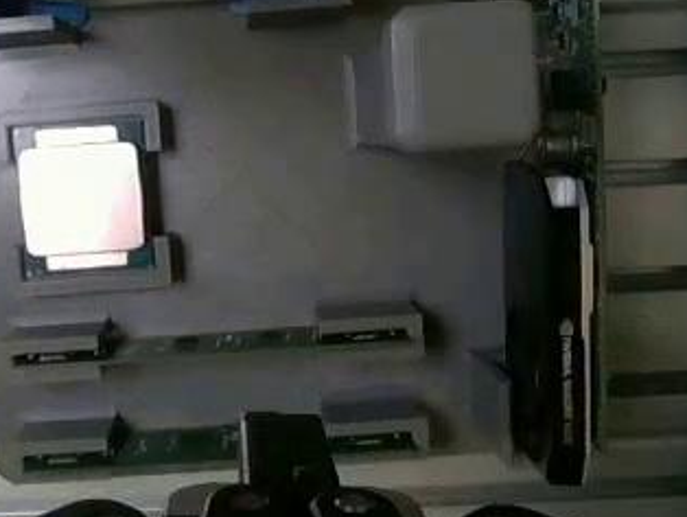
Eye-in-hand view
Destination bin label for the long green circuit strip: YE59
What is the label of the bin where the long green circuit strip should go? The strip should go in the bin labelled YE59.
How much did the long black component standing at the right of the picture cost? I can't tell its price from the photo.
So how far away from us is the point @ (x=261, y=239) in this picture (inches)? That's 12.2 in.
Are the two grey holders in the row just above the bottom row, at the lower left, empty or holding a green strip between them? They are holding a green strip between them.
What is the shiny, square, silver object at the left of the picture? A computer processor (CPU)
